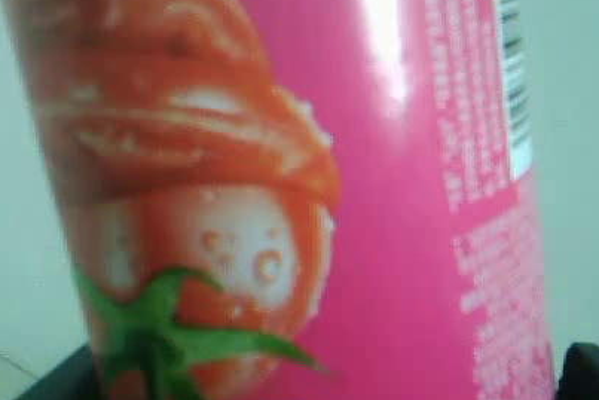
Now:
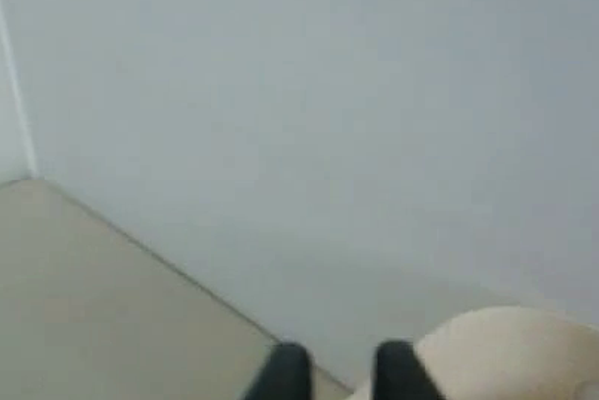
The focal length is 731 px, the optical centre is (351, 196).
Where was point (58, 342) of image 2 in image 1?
out of view
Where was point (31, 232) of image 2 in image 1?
out of view
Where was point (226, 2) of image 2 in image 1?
hidden
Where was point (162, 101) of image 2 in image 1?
hidden
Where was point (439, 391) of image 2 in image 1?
on the gripper
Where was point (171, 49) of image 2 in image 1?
hidden
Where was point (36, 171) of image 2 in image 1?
out of view
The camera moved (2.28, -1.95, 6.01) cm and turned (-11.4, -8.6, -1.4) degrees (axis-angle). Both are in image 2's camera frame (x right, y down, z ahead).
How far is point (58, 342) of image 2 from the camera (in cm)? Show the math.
Match in image 1: out of view, so can't triangulate
Depth by eye ~ 53.5 cm
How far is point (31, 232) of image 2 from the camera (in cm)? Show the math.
Match in image 1: out of view, so can't triangulate
Depth by eye ~ 65.7 cm
